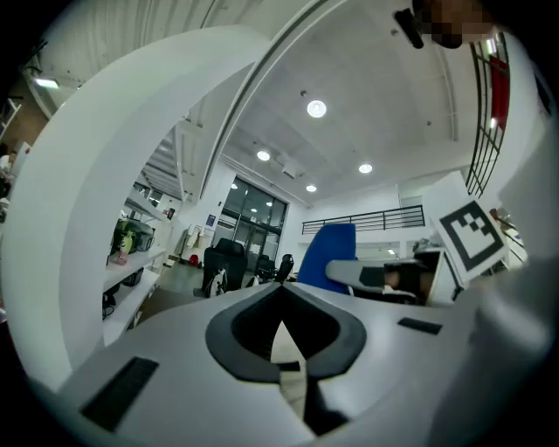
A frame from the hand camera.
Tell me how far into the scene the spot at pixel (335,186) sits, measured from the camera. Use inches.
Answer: around 269.2 inches
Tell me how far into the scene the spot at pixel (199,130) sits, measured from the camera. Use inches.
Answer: around 63.0 inches
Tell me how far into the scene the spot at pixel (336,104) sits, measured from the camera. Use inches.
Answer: around 131.0 inches
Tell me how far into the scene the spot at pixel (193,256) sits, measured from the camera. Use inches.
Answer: around 176.8 inches
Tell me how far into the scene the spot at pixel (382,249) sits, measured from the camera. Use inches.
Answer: around 192.2 inches
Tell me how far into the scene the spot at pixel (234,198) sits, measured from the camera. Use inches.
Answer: around 240.7 inches
